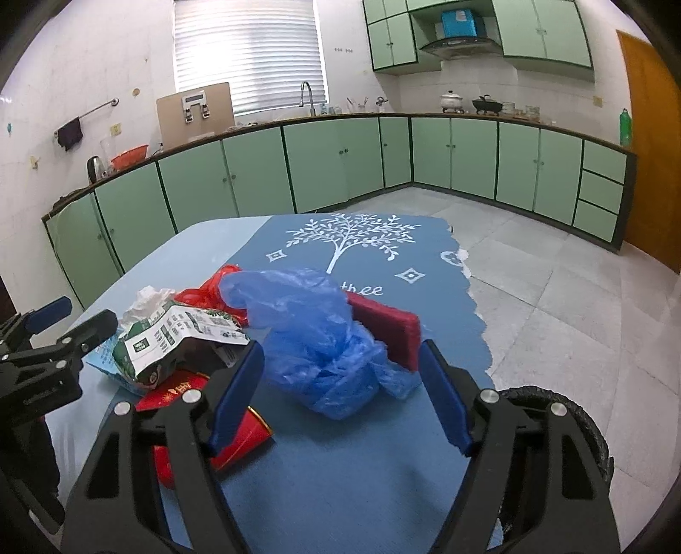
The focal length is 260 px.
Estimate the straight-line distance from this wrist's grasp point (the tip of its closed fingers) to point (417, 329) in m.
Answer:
0.045

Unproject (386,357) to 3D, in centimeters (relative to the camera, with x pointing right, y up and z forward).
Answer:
(2.5, -4.4, 14.2)

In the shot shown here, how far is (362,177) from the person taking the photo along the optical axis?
2103 mm

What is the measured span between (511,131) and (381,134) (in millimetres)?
1125

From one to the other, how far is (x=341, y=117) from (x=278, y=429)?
6.858 feet

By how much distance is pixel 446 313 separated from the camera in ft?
0.749

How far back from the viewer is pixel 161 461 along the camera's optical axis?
9.6 cm

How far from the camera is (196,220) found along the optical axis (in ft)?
4.796

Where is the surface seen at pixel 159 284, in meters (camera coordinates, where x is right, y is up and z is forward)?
(-0.290, -0.007, 0.340)

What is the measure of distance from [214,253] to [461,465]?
43.5 cm

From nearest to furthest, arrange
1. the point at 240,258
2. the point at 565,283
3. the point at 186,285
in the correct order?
the point at 186,285, the point at 240,258, the point at 565,283

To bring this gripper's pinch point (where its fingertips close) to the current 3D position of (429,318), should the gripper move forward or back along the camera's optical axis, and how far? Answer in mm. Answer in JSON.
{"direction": "forward", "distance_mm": 96}

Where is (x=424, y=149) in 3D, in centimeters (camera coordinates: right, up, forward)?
(78.9, 124.4, 218.8)

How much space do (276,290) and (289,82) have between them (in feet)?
8.186

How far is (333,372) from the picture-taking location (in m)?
0.133

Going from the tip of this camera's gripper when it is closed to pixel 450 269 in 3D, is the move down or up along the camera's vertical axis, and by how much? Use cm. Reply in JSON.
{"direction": "up", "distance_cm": 4.8}

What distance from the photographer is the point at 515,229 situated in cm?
148.3

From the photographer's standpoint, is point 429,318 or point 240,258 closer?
point 429,318

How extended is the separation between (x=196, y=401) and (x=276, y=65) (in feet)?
8.456

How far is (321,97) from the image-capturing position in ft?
6.797

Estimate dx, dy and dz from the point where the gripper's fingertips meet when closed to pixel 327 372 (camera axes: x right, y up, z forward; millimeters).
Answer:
(-9, -13, 5)

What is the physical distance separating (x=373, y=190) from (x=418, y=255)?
2066 millimetres

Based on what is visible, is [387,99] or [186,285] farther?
[387,99]

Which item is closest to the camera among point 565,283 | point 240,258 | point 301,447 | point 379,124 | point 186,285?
point 301,447

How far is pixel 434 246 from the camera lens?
1.082 ft

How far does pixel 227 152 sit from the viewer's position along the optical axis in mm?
1401

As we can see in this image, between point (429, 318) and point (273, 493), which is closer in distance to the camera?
point (273, 493)
